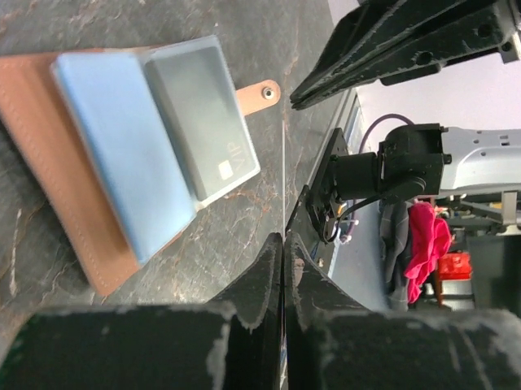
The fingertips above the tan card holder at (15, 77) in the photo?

no

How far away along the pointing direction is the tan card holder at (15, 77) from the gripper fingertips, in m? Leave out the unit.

0.035

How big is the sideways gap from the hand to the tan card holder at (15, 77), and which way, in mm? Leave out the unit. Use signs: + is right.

-98

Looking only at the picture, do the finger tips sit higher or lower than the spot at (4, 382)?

higher

